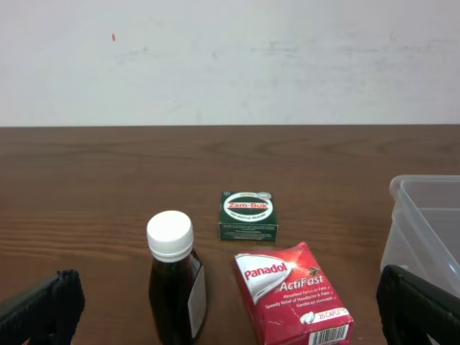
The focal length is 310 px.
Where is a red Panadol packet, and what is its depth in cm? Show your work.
Location: (300, 316)
Edge pixels: (246, 306), (334, 291)
Span in pixels = sqrt((334 - 246)^2 + (306 - 291)^2) = 89 px
Real span: about 7.0 cm
Distance from the camera = focal length * real span / span in pixels = 310 * 7.0 / 89 = 24.4 cm
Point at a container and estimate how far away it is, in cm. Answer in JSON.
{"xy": [457, 236], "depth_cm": 27.8}
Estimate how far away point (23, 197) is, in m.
0.424
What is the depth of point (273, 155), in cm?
50.9
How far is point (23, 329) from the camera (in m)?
0.069
